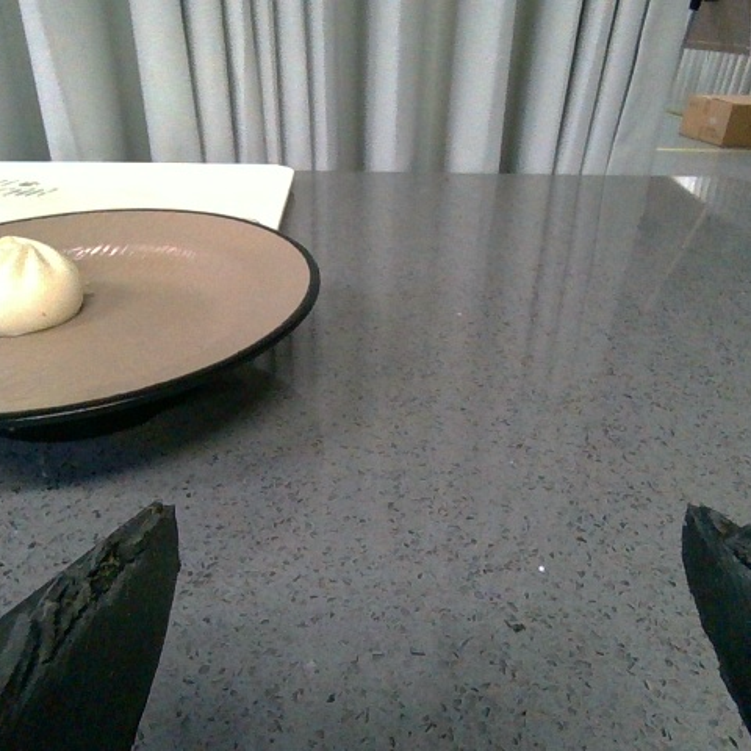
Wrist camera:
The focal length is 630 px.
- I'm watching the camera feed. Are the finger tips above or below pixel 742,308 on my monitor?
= Below.
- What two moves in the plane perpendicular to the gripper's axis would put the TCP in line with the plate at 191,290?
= 10.0 cm left, 5.3 cm down.
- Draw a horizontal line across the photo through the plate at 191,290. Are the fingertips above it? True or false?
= False.
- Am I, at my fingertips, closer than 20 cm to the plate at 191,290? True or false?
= False.
